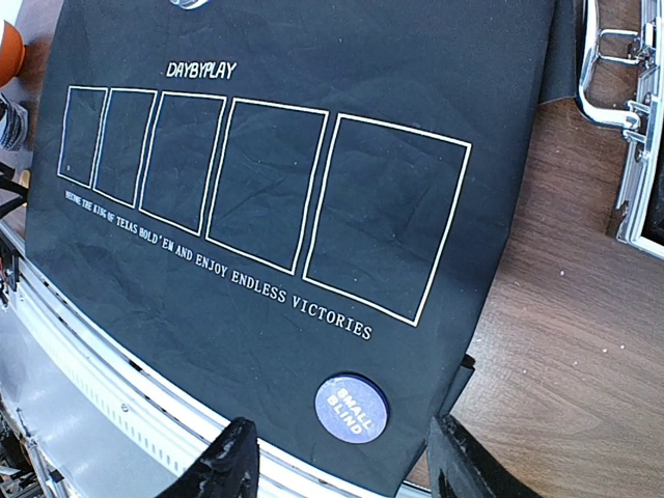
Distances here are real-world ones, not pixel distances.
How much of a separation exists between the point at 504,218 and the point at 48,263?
17.39 inches

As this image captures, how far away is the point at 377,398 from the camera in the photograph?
0.630 feet

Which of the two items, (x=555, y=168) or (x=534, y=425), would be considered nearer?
(x=555, y=168)

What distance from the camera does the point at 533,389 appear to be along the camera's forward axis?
6.79 inches

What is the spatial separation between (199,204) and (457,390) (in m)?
0.200

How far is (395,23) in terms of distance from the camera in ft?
0.527

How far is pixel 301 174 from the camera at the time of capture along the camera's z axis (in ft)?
0.637

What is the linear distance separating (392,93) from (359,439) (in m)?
0.202

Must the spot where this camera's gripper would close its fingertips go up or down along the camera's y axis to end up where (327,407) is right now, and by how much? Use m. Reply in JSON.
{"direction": "down", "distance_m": 0.045}

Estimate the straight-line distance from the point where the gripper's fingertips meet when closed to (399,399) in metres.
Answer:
0.108

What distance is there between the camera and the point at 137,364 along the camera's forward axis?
0.286m

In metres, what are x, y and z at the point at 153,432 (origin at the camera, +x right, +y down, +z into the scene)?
(-0.184, 0.186, 0.287)

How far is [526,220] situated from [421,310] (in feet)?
0.237

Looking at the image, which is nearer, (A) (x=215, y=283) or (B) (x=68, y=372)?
(A) (x=215, y=283)

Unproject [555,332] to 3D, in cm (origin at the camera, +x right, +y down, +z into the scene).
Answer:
(12.0, 4.7, 16.5)

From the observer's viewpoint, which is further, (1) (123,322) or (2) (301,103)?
(1) (123,322)

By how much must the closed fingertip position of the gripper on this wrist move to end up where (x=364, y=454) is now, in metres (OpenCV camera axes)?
(0.017, 0.080, 0.109)

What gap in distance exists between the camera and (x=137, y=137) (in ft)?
0.797

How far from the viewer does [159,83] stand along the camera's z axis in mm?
229

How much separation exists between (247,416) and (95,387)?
0.753ft

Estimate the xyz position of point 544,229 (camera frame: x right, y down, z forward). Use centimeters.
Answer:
(10.7, -0.9, 16.0)

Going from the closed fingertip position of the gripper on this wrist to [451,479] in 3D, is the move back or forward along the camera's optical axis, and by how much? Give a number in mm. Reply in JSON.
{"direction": "back", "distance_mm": 18}

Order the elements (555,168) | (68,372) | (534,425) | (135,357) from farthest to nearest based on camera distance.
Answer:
1. (68,372)
2. (135,357)
3. (534,425)
4. (555,168)

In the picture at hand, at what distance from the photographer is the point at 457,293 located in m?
0.168

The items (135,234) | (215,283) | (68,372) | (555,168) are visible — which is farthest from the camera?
(68,372)

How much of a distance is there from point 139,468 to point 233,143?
1.260ft

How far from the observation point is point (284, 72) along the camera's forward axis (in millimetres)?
190
